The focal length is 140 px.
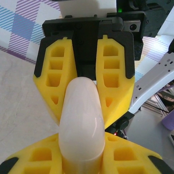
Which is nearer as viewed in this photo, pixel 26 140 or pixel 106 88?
pixel 106 88

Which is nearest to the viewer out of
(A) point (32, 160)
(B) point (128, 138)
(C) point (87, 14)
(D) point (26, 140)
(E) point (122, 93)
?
(A) point (32, 160)

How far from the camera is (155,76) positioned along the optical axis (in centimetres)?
39.7

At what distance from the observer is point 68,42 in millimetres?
110

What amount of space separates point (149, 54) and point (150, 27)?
532 mm

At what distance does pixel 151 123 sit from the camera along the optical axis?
738 mm

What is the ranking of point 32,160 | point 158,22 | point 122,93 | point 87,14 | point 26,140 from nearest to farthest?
1. point 32,160
2. point 122,93
3. point 87,14
4. point 158,22
5. point 26,140

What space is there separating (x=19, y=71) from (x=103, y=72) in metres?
0.546

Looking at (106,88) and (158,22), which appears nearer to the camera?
(106,88)

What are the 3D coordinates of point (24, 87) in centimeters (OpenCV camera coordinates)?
(-22.7, 0.2, 50.6)

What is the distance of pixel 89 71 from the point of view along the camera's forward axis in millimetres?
155

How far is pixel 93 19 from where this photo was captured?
0.396 feet

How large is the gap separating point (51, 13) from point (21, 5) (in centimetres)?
12.3

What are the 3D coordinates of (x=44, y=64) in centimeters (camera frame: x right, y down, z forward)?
(-3.1, -1.6, 10.3)

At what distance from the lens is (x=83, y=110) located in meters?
0.066

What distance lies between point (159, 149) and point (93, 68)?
600mm

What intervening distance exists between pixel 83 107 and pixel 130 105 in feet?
1.205

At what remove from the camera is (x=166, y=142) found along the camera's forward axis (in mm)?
666

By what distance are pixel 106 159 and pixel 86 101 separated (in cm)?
2.7

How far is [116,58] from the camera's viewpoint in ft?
0.322

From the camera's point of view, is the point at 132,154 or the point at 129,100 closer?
the point at 132,154

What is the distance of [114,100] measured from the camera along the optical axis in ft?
0.287

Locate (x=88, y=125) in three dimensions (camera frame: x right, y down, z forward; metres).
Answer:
(0.001, 0.016, 0.061)
